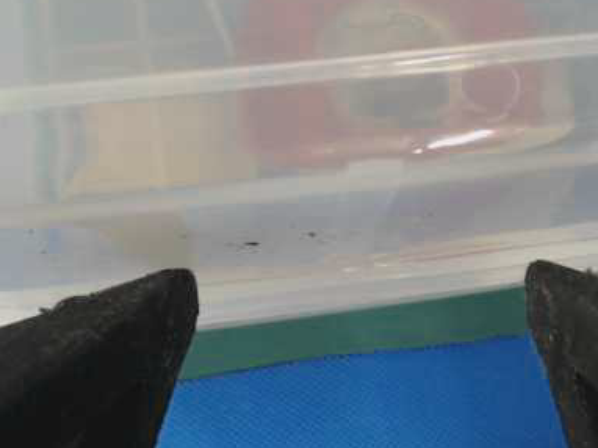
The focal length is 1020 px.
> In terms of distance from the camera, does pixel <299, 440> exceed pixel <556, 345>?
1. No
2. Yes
2.
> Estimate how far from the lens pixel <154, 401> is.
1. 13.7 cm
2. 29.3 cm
1.
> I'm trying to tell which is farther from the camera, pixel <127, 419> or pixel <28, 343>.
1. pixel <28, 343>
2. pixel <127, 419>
2.
